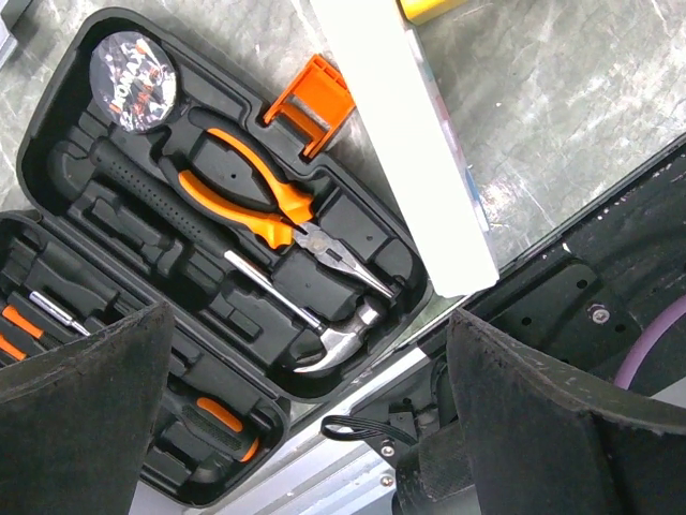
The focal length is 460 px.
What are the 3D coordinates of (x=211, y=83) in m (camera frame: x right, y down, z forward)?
(-0.072, -0.095, 0.251)

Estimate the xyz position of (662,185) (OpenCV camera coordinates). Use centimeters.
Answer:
(18.3, -4.1, 26.9)

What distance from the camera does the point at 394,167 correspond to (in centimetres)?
20.7

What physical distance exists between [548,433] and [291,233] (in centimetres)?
21.8

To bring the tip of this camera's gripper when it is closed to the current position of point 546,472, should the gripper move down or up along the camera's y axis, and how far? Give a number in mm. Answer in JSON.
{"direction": "down", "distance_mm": 19}

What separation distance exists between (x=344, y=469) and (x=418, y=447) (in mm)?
171

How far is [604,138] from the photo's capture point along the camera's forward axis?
10.46 inches

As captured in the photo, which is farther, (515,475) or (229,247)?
(229,247)

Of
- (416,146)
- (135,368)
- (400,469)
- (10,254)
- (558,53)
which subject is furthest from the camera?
(10,254)

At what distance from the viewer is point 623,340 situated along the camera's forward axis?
29.9 centimetres

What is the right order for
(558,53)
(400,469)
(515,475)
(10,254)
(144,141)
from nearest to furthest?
(515,475) < (400,469) < (558,53) < (144,141) < (10,254)

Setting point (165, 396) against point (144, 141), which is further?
point (165, 396)

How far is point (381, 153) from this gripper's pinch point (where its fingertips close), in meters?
0.09

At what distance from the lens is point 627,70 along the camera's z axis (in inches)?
9.93

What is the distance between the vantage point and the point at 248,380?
0.32m

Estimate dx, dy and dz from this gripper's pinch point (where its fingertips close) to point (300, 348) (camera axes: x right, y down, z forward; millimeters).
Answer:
(-18, 43, 166)

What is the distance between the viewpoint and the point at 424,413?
1.102ft

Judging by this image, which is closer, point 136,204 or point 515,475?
point 515,475

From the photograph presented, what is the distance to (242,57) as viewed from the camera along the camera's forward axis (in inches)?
10.79

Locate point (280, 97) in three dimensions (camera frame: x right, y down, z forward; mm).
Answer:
(-36, -91, 261)

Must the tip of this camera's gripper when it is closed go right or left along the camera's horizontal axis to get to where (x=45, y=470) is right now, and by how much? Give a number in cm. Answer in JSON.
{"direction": "left", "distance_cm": 4.2}

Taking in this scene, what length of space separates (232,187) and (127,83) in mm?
82

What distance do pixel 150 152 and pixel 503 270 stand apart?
235mm

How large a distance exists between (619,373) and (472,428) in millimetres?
237

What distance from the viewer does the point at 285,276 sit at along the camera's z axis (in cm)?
29.2

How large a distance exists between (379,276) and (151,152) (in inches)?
6.37

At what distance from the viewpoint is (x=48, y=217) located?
290 mm
